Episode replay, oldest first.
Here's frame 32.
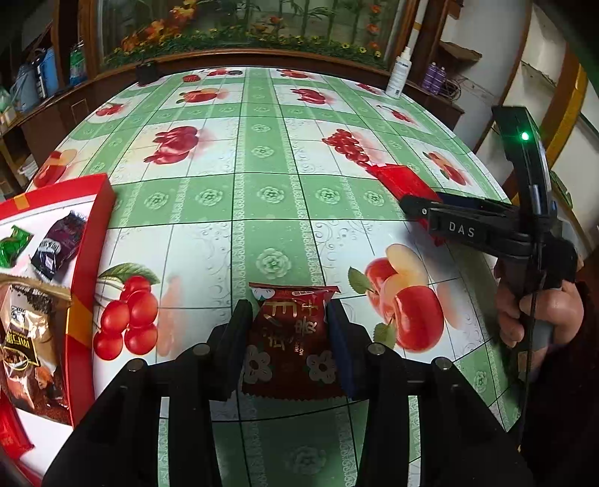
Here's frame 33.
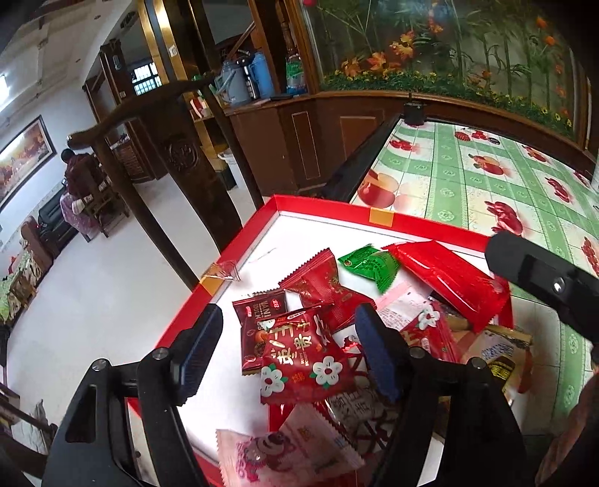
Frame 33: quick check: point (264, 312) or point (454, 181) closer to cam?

point (264, 312)

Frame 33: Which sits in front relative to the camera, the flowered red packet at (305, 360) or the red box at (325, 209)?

the flowered red packet

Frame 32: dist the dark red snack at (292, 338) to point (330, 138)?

25.2 centimeters

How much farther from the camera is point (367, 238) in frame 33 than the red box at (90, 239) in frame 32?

10.6 centimeters

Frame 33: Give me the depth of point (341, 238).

23.2 centimeters

